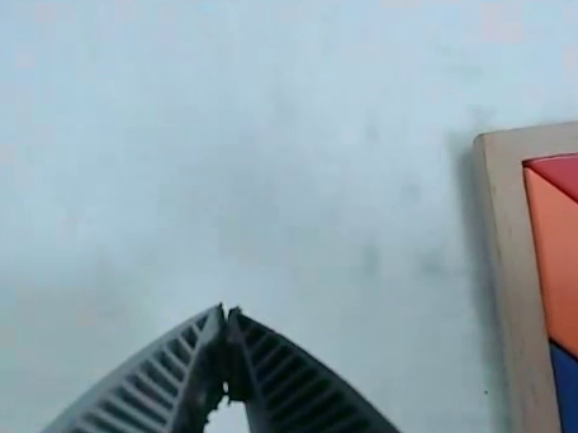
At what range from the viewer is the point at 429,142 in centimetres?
18.1

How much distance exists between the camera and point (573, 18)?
0.186 metres

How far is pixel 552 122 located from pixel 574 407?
8.4cm

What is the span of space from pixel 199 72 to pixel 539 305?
12.4 centimetres

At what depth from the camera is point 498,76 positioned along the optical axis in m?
0.184

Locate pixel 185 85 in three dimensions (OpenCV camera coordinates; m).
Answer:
(-0.033, -0.042, 0.184)

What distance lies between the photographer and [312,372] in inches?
4.20

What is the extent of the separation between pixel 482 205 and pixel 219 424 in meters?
0.103

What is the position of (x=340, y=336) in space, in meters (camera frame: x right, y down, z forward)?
(0.015, 0.036, 0.173)

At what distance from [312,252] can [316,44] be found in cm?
6.7

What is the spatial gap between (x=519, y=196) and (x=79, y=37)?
5.77 inches

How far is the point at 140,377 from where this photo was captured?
0.101m

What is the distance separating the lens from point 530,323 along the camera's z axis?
0.166 m

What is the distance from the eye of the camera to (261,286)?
175mm

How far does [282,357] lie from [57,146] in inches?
4.45

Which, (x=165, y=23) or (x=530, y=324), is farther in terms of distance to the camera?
(x=165, y=23)

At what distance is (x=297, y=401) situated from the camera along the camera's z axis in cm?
10.0

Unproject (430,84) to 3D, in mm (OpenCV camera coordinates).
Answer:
(44, -42, 184)

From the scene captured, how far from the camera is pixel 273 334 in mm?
117
